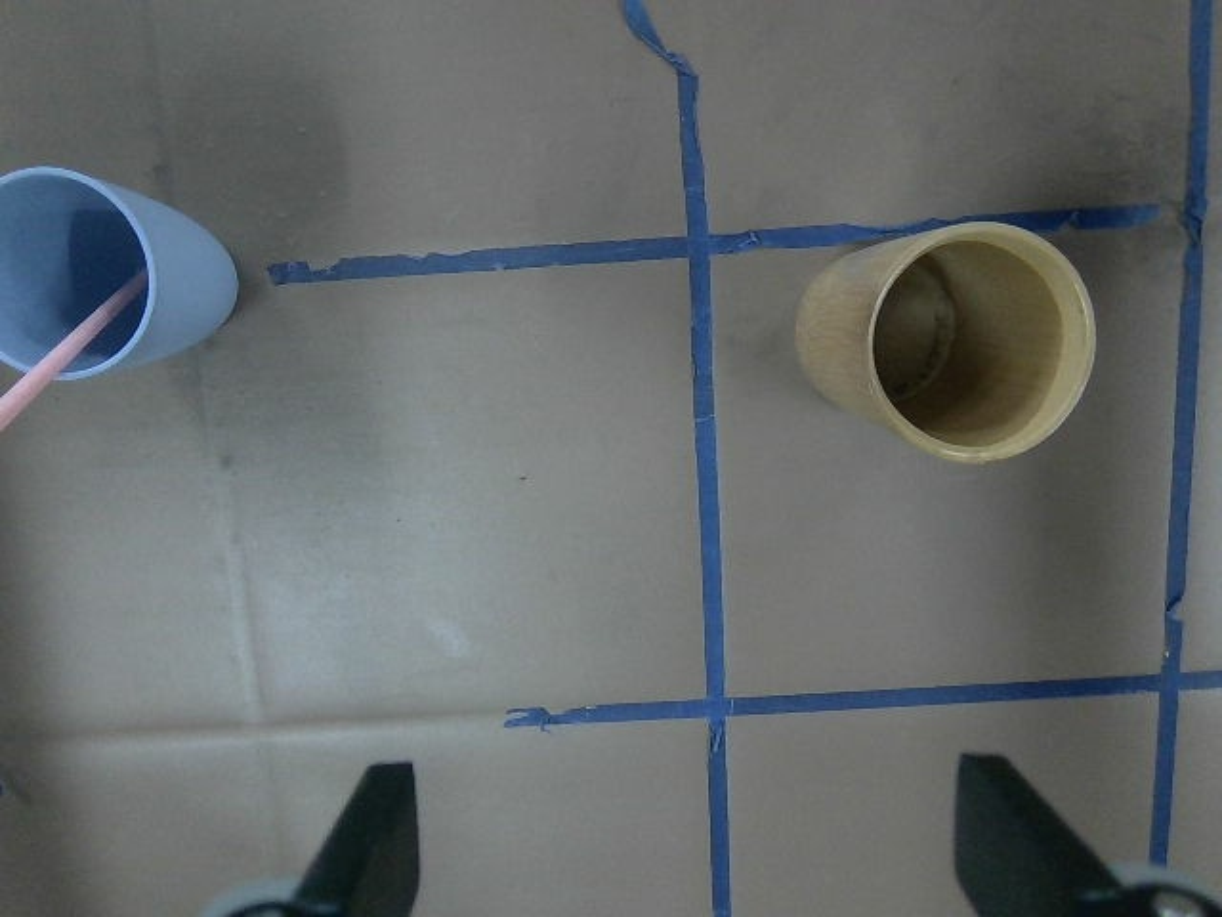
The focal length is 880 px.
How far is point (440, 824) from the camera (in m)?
0.481
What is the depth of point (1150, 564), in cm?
45.1
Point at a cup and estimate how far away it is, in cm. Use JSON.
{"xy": [951, 335], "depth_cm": 41.8}
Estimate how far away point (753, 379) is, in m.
0.437
